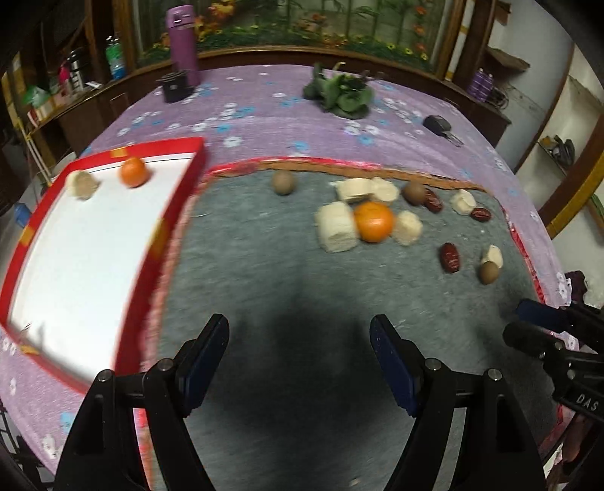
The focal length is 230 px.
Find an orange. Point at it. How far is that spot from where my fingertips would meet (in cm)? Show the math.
Where the fingertips would meet: pixel (299, 316), depth ~ 13.1 cm
Orange: pixel (374, 219), depth ~ 16.7 cm
Forward = object depth - fingertip depth = 16.7 - 13.1 = 3.6 cm
Right of the fingertips ~ 5.6 cm
Down from the fingertips ~ -6.2 cm
Distance = sqrt(forward**2 + right**2 + down**2) = sqrt(3.6**2 + 5.6**2 + (-6.2)**2) = 9.1 cm
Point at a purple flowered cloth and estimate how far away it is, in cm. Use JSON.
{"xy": [252, 111], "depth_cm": 30.9}
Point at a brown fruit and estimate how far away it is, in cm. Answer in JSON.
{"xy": [449, 256], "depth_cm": 17.0}
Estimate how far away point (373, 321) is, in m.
0.110
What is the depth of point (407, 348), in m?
0.083
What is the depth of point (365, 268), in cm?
17.2
